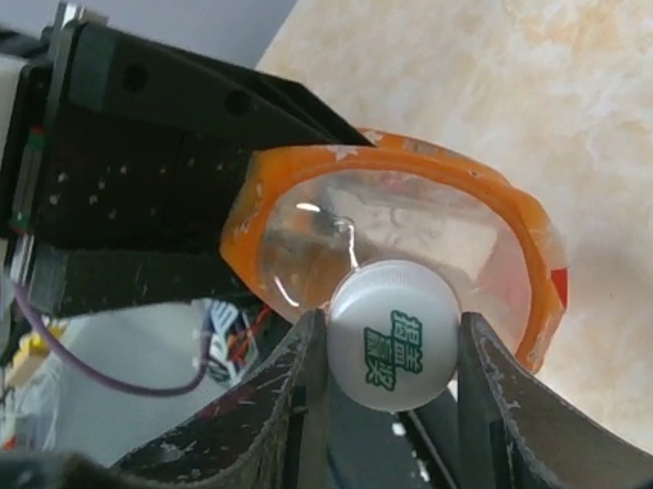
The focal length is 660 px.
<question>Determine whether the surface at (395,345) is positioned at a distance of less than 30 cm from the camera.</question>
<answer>yep</answer>
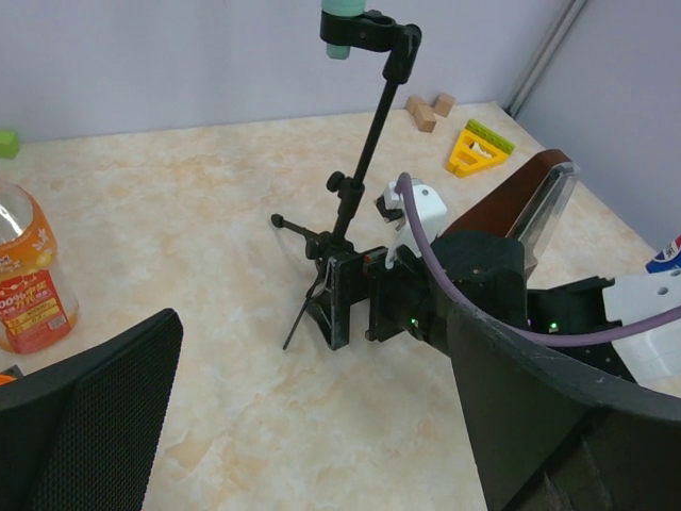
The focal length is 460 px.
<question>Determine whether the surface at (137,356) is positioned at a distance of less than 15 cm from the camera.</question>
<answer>yep</answer>
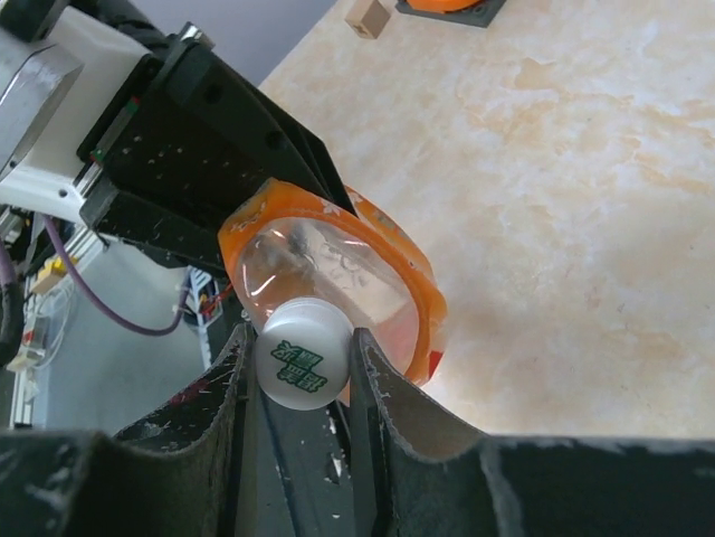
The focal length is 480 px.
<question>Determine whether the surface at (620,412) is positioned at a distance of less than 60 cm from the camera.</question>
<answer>yep</answer>
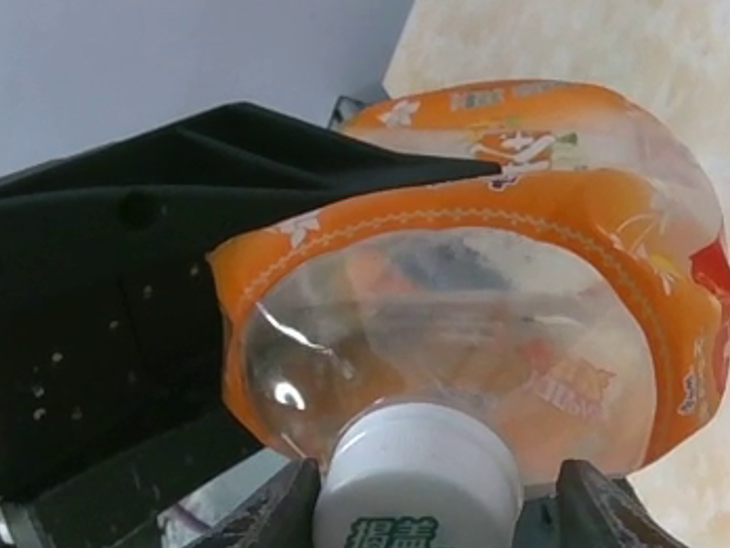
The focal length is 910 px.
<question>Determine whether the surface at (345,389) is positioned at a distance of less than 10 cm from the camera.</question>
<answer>nope</answer>
